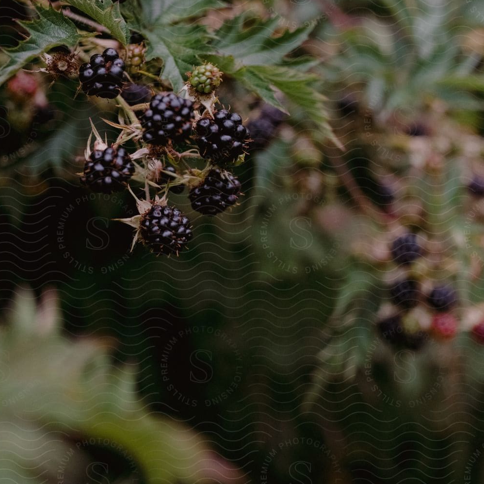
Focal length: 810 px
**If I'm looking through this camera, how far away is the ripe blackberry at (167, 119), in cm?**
25.8 cm

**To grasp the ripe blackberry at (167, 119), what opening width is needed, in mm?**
19 mm

